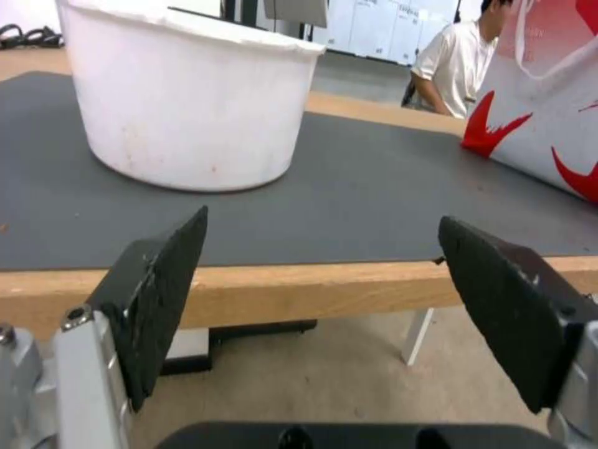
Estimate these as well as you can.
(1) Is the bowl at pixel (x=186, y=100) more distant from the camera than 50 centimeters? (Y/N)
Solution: N
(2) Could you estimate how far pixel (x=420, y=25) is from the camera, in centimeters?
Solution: 304.2 centimeters
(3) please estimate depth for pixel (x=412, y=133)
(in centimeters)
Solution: 61.2 centimeters
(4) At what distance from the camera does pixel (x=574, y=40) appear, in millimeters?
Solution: 413 millimeters
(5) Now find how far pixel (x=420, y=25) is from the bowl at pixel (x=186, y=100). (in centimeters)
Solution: 343.9 centimeters
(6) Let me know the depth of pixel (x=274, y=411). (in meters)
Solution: 1.014 meters
